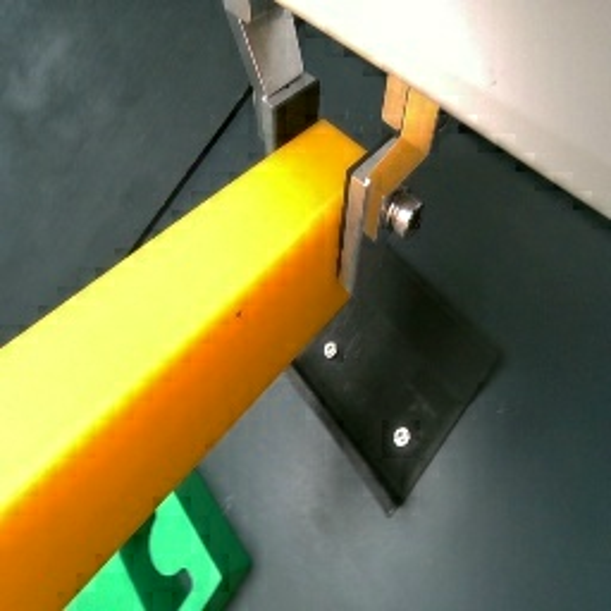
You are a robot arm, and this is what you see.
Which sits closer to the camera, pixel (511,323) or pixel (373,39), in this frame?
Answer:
Pixel (373,39).
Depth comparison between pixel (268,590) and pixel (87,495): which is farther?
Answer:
Pixel (268,590).
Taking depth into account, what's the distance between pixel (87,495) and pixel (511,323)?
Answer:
~28.7 centimetres.
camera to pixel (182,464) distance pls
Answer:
~12.1 centimetres.
